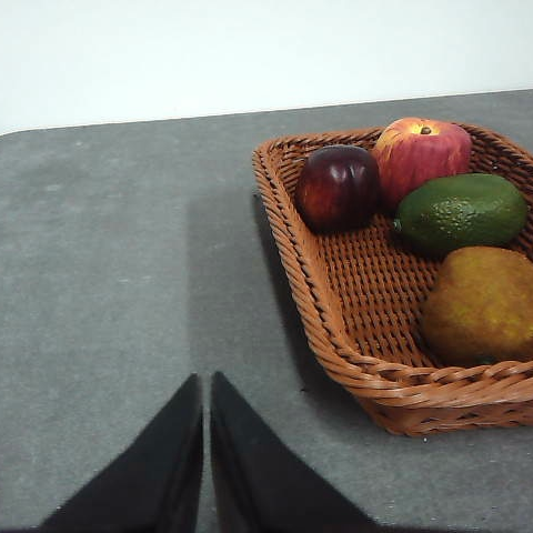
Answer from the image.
1. Depth estimate for the green avocado, please. Give it in cm.
31.8 cm
2. The dark plum: how wide? Give it in cm.
6.0 cm
3. The dark plum at (339, 187) from the green avocado at (460, 212), distance? Give it in cm.
7.8 cm
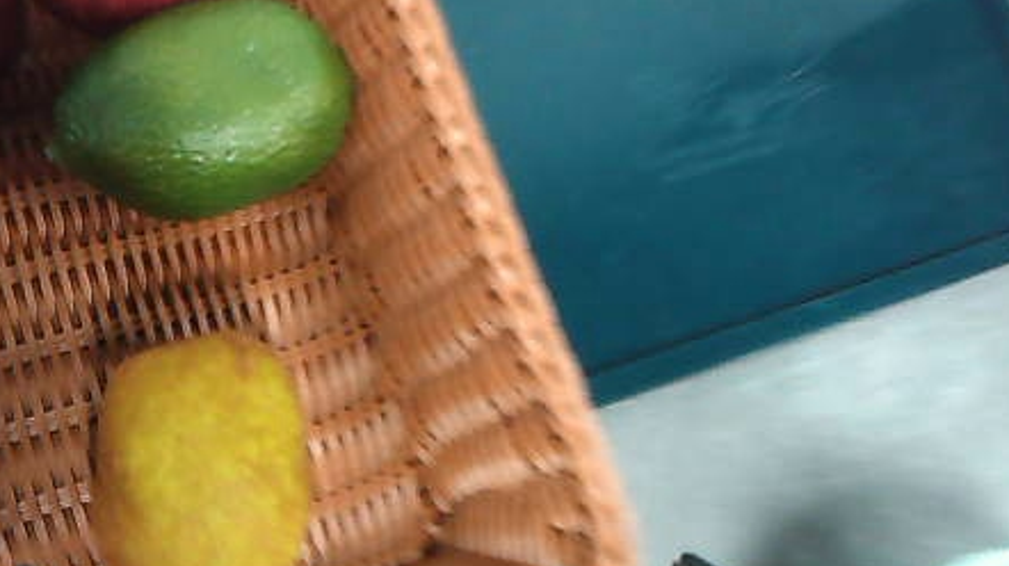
4. Depth estimate for the brown wicker basket, please. Give it in cm.
27.7 cm
5. The green avocado: how wide? Give it in cm.
5.5 cm
6. The yellow-brown fruit at (204, 475) from the brown wicker basket at (494, 364), distance? Give it in cm.
8.3 cm
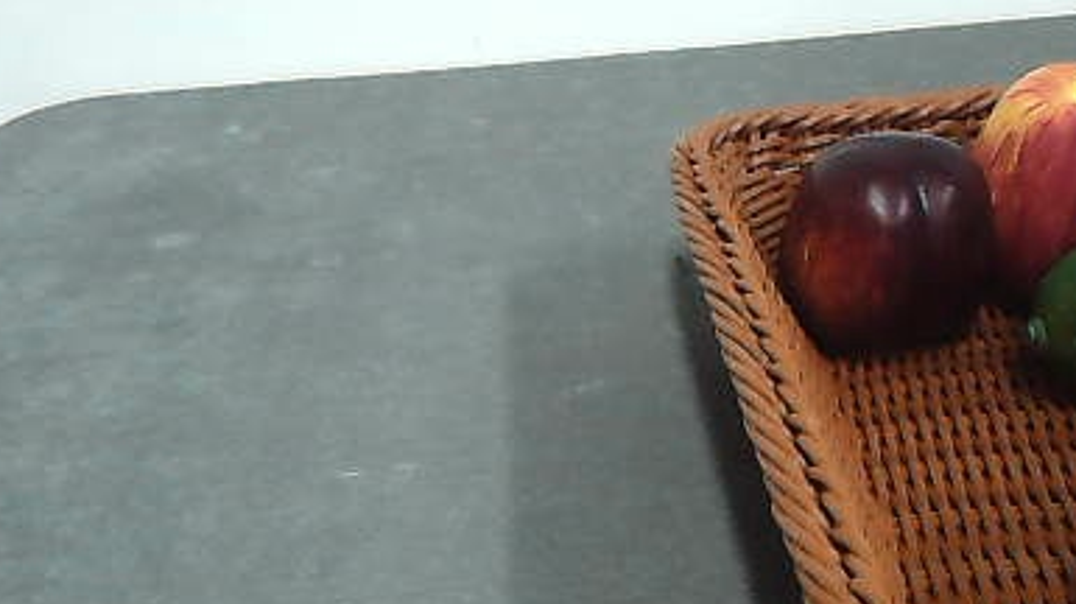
7. Depth estimate for the dark red fruit, please. Give it in cm.
35.4 cm
8. The dark red fruit: how wide? Give it in cm.
6.2 cm
